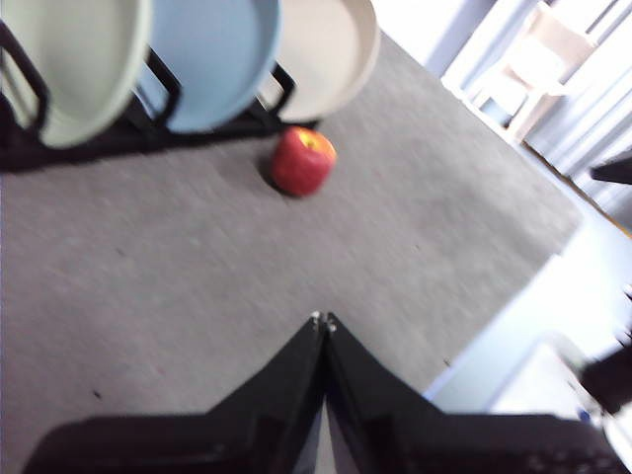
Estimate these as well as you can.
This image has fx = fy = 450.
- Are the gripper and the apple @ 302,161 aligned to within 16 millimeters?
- No
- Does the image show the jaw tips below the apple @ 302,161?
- Yes
